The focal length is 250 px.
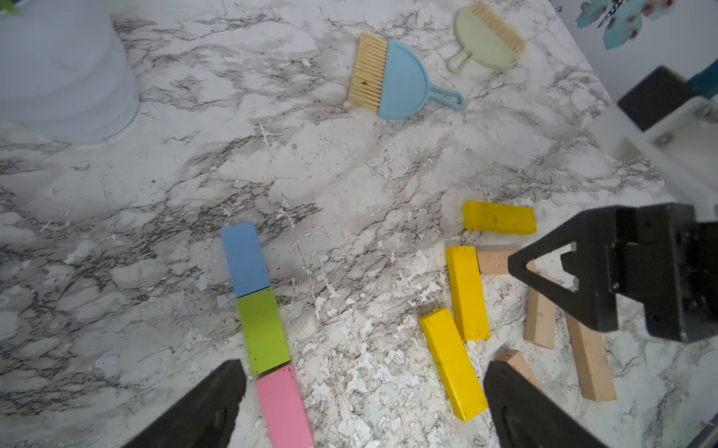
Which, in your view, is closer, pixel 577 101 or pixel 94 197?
pixel 94 197

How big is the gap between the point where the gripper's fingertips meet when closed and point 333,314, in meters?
0.15

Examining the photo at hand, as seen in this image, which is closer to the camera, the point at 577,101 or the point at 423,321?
the point at 423,321

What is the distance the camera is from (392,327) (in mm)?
252

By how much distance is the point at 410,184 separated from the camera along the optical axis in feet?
0.99

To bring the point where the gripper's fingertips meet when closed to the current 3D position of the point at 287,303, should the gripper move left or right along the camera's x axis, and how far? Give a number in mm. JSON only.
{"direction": "left", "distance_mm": 70}

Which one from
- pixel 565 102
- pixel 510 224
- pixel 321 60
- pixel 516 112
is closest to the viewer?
pixel 510 224

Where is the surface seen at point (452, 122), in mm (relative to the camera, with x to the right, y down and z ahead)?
(123, -136, 345)

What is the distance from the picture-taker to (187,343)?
0.21 m

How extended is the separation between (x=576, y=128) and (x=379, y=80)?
1.075 feet

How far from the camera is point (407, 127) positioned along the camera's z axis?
32.5 centimetres

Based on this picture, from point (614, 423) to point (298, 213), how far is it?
408mm

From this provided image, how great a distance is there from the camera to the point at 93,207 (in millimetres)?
222

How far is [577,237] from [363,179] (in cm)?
19.9

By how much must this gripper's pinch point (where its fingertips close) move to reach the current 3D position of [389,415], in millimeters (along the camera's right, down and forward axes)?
(25, 110, 136)

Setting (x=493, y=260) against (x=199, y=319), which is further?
(x=493, y=260)

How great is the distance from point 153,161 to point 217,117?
0.07 m

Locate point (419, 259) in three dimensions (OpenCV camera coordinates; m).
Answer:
(0.063, 0.032, 0.278)

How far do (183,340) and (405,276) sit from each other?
209 millimetres

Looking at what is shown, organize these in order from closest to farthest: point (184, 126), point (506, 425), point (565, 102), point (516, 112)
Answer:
1. point (506, 425)
2. point (184, 126)
3. point (516, 112)
4. point (565, 102)

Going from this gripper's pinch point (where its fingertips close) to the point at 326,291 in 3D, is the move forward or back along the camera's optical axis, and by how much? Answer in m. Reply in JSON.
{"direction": "forward", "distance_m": 0.152}

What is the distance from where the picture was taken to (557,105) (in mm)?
407

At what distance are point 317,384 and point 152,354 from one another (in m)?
0.14

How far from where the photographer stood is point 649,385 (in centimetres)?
30.1

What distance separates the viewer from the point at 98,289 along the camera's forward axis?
206 millimetres

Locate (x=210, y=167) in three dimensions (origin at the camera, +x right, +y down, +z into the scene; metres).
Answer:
(-0.154, -0.058, 0.254)

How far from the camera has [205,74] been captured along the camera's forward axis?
281mm
